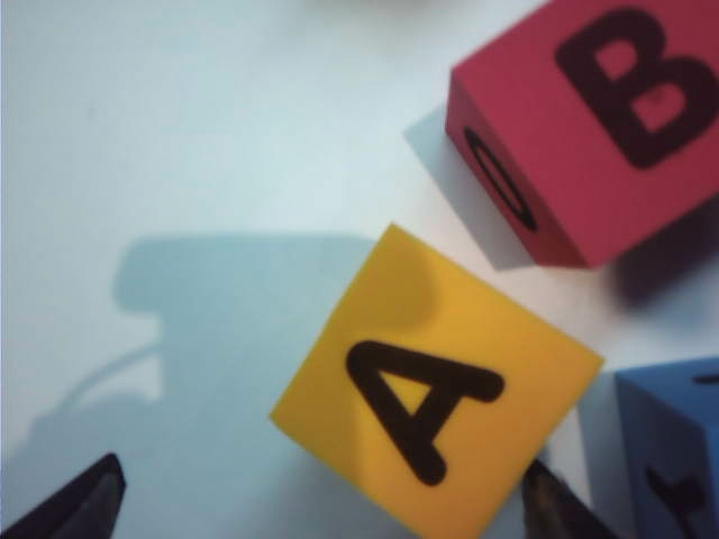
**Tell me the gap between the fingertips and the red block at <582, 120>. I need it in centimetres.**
Roughly 8.4 cm.

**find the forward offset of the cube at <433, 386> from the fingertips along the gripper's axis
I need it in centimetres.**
Estimated 1.4 cm.

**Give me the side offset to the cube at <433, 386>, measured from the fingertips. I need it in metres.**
0.022 m right to line up with the cube at <433, 386>.

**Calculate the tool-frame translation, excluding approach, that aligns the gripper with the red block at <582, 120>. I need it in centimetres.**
The alignment correction needed for the red block at <582, 120> in the gripper's own frame is 5.0 cm right and 5.7 cm up.

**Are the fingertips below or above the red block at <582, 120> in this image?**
The fingertips appear below the red block at <582, 120> in the image.

